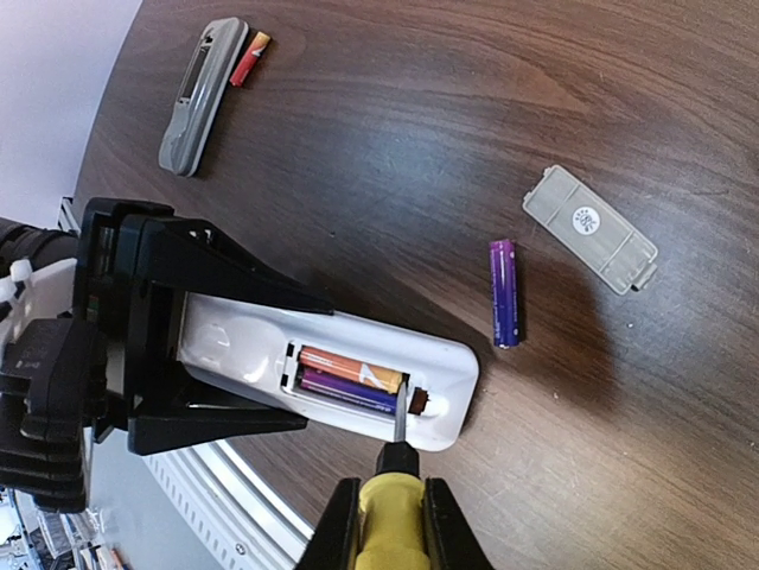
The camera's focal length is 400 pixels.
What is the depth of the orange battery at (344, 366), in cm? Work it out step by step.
True size ≈ 4.2 cm
Opposite edges: (301, 352), (399, 384)
Size in pixels = sqrt((399 - 301)^2 + (384 - 352)^2) = 103 px
Depth = focal length * true size / size in pixels = 400 * 4.2 / 103 = 16.3 cm
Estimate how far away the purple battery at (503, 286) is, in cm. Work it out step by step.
True size ≈ 4.3 cm
Opposite edges: (501, 240), (507, 347)
Size in pixels = sqrt((507 - 501)^2 + (347 - 240)^2) = 107 px
Depth = focal length * true size / size in pixels = 400 * 4.3 / 107 = 16.1 cm
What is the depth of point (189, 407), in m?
0.15
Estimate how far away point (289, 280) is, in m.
0.16
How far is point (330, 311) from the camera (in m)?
0.16
